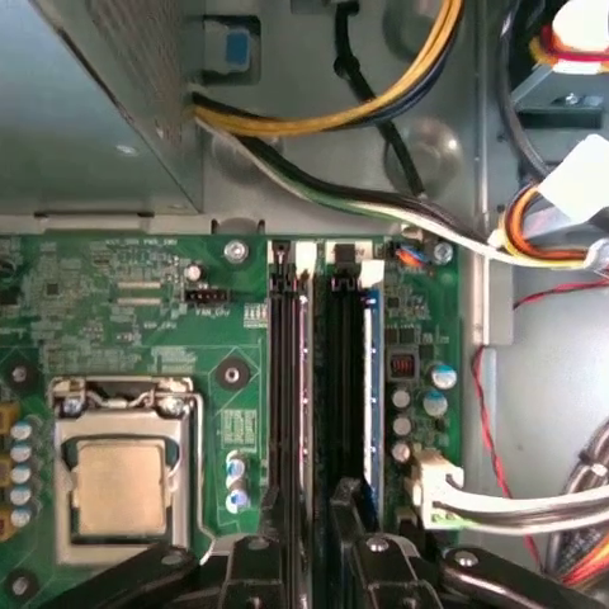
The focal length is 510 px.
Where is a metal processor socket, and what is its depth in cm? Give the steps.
Pixel: (121, 489)
Endpoints: (53, 471), (189, 471)
Apparent size = 189 − 53 = 136 px
Real size ≈ 4.7 cm
Depth = focal length × real size / apparent size = 510 × 4.7 / 136 = 17.6 cm
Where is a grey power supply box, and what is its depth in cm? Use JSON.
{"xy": [0, 103], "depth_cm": 8.6}
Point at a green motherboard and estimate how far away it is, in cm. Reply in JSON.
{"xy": [116, 305], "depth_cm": 17.9}
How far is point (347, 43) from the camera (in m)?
0.188
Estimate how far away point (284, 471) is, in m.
0.173
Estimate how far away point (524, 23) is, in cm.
14.6
